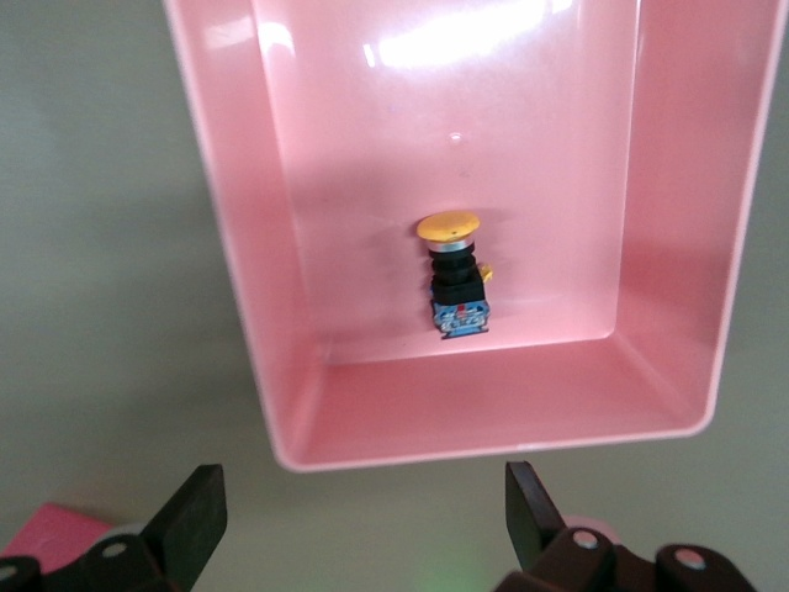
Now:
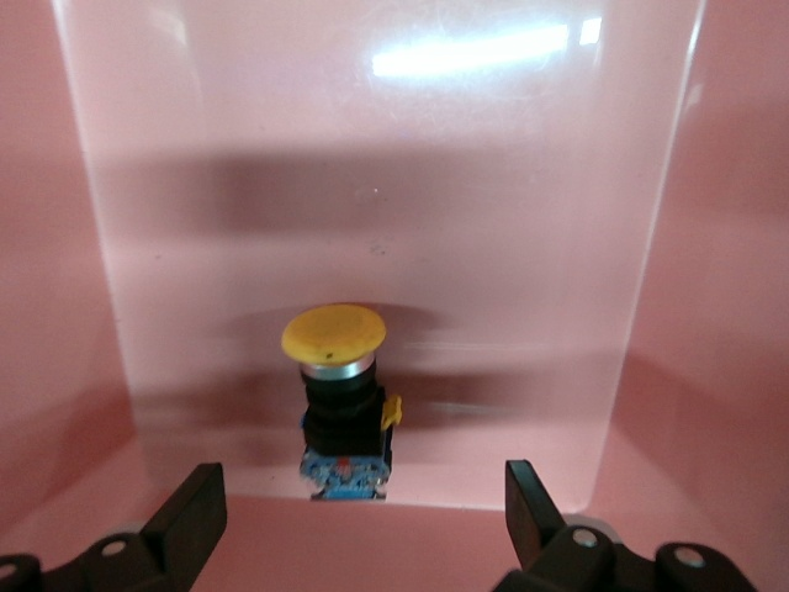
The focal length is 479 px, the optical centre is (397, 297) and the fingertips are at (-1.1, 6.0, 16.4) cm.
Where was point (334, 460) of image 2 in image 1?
[455, 308]
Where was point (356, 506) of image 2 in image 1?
[467, 348]
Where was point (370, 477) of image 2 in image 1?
[478, 317]
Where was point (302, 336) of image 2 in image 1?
[431, 226]
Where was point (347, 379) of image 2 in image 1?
[460, 250]
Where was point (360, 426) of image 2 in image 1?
[470, 281]
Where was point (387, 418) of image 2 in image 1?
[485, 276]
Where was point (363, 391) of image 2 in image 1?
[469, 259]
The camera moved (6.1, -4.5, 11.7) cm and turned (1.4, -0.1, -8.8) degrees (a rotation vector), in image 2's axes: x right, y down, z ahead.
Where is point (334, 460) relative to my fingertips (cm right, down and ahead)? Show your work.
In image 1: (455, 308)
Lens distortion: small
Without the rotation = (455, 308) rotated by (-1.4, 0.1, 8.8) degrees = (453, 329)
Disparity in y = 329 - 460 = -131 px
Pixels from centre = 329 - 297 = 32 px
Depth = (focal length × move down - pixels from centre × move ahead) / disparity = (479 × (-4.5) - 32 × 11.7) / (-131) = (-2155.5 - 374.4) / (-131) = -2529.9 / (-131) = 19.3 cm
Right of the camera = (x - centre x) × depth / focal length = (334 - 397) × 19.3 / 479 = -2.5 cm
Down from the camera = (y - centre y) × depth / focal length = (460 - 297) × 19.3 / 479 = 6.6 cm
Offset = (right, down, depth) - fingertips = (-2.5, 6.6, 19.3) - (-1.1, 6.0, 16.4) = (-1.4, 0.6, 2.9) cm
Between the fingers? no
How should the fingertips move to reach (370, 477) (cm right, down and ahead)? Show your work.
In image 1: (478, 317)
Lens distortion: small
Without the rotation = (478, 317) rotated by (-1.4, 0.1, 8.8) degrees = (474, 341)
Disparity in y = 341 - 477 = -136 px
Pixels from centre = 341 - 297 = 44 px
Depth = (focal length × move down - pixels from centre × move ahead) / disparity = (479 × (-4.5) - 44 × 11.7) / (-136) = (-2155.5 - 514.8) / (-136) = -2670.3 / (-136) = 19.6 cm
Right of the camera = (x - centre x) × depth / focal length = (370 - 397) × 19.6 / 479 = -1.1 cm
Down from the camera = (y - centre y) × depth / focal length = (477 - 297) × 19.6 / 479 = 7.4 cm
Offset = (right, down, depth) - fingertips = (-1.1, 7.4, 19.6) - (-1.1, 6.0, 16.4) = (0.0, 1.4, 3.2) cm
Between the fingers? no
